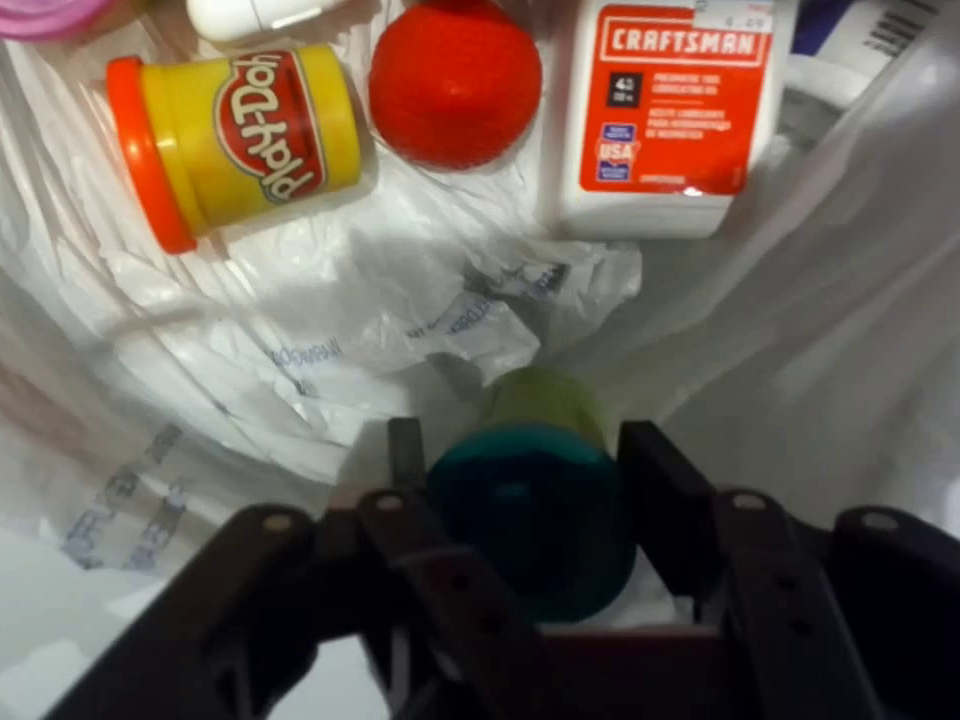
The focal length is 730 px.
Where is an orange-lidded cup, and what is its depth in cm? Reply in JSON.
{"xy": [238, 131], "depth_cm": 17.7}
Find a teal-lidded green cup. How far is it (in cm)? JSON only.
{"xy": [527, 496], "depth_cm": 14.9}
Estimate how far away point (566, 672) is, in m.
0.08
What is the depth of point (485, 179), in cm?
21.5
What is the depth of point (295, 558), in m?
0.11
